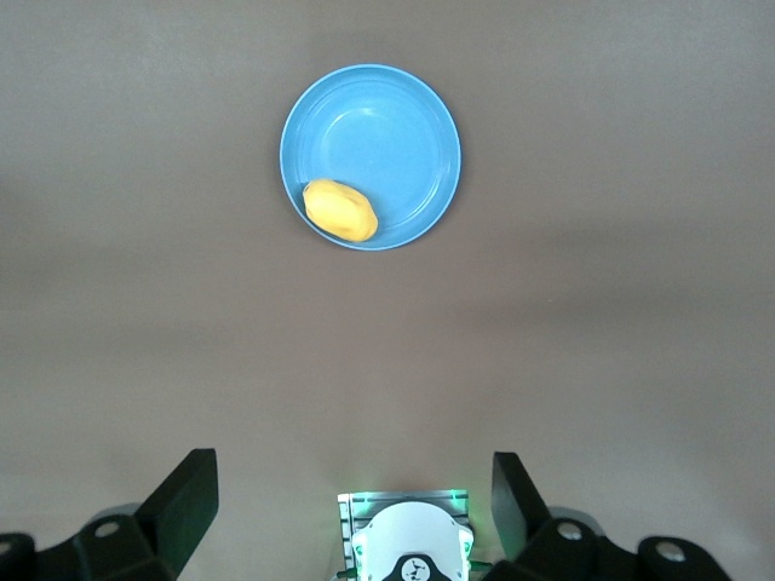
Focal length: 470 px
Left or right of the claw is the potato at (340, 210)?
left
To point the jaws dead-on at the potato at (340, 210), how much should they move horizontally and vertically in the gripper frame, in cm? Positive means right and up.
(-3.9, 10.8)
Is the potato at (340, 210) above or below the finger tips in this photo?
above
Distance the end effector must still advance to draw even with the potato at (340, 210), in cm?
35.1
